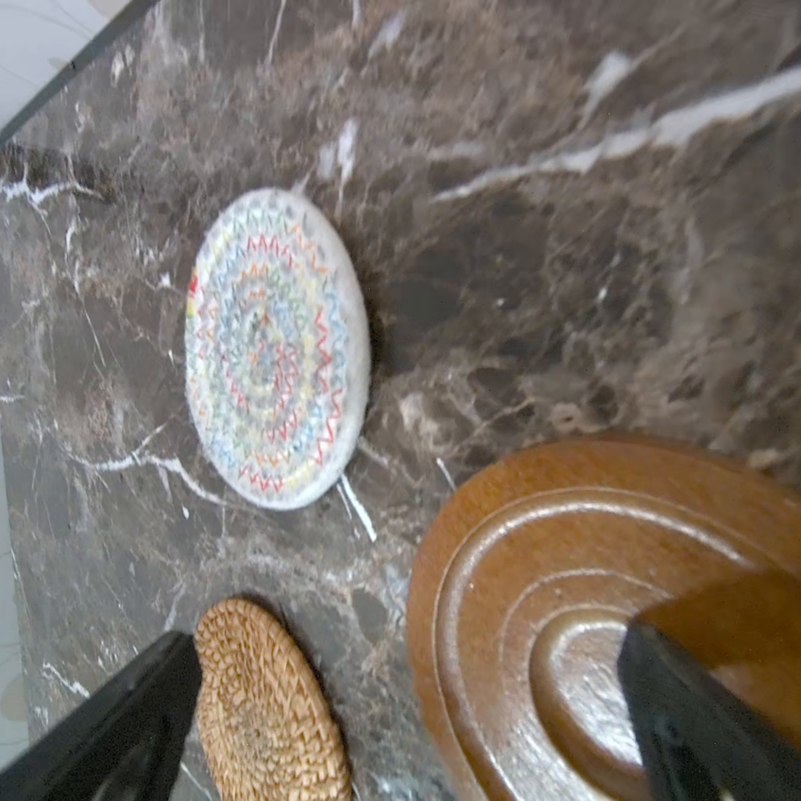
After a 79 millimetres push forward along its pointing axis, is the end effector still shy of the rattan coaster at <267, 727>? No
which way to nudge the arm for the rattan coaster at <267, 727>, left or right Left
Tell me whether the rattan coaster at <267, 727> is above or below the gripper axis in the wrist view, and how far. Down 109 millimetres
